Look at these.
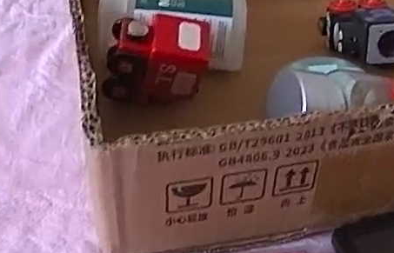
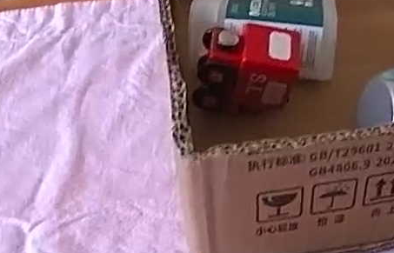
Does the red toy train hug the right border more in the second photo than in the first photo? Yes.
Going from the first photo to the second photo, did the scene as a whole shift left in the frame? No.
